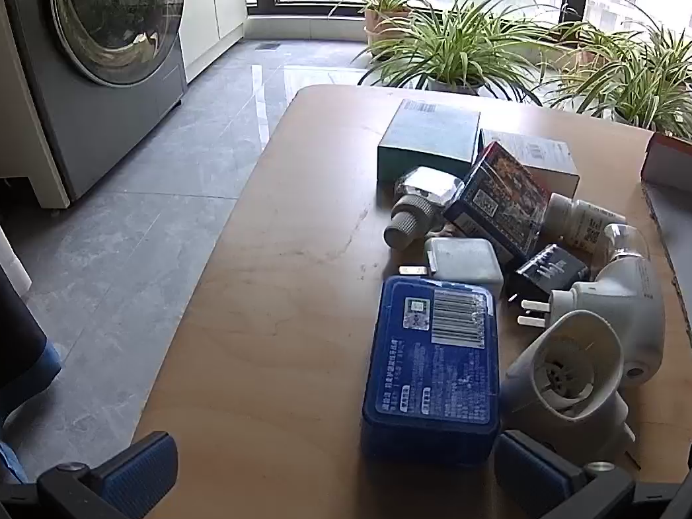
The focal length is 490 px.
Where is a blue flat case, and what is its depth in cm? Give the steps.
Location: (429, 358)
Edges: (369, 361), (498, 376)
Apparent span = sqrt((498 - 369)^2 + (376 - 361)^2) = 130 px
Real span ≈ 5.6 cm
Distance from the camera = focal length * real span / apparent span = 490 * 5.6 / 130 = 21.1 cm
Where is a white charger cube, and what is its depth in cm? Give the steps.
Location: (462, 262)
Edges: (425, 248), (500, 271)
Apparent span = sqrt((500 - 425)^2 + (271 - 248)^2) = 78 px
Real span ≈ 4.3 cm
Distance from the camera = focal length * real span / apparent span = 490 * 4.3 / 78 = 27.0 cm
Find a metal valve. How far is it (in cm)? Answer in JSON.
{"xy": [415, 203], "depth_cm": 29.2}
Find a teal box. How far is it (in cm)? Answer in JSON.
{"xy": [429, 136], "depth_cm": 34.5}
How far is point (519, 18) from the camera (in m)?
1.477
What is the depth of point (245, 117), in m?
1.230
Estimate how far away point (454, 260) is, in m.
0.259
